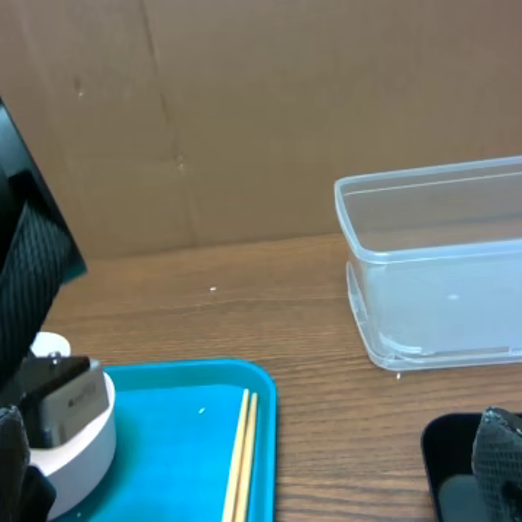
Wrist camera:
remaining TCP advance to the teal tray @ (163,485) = 144 millimetres
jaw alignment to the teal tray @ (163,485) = 56 millimetres left, 188 millimetres down
